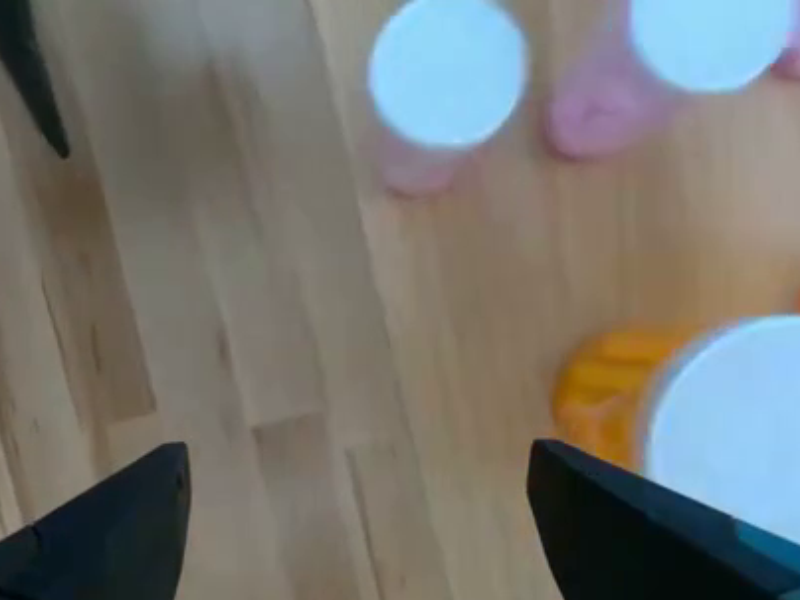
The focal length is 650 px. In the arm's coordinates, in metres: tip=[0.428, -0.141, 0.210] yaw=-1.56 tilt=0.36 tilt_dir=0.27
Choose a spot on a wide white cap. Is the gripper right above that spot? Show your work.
Wide white cap: at (711, 42)
Where the gripper would land: (369, 388)
Offset right in the picture ~ 0.057 m
Offset up in the picture ~ 0.071 m
Picture right, in the arm's axes = (cos(yaw), sin(yaw)) = (cos(-1.56), sin(-1.56)) = (0.011, -1.000)
Picture up, in the arm's axes = (-sin(yaw), cos(yaw)) = (1.000, 0.011)
Move = offset right * picture right + offset up * picture up = 0.057 * (0.011, -1.000) + 0.071 * (1.000, 0.011) = (0.072, -0.056) m
Target = tip + move = (0.428, -0.141) + (0.072, -0.056) = (0.500, -0.197) m
Distance to move = sqrt(0.072**2 + (-0.056)**2) = 0.091 m
Lined up (within 0.02 m)? 0.091 >= 0.02, so no
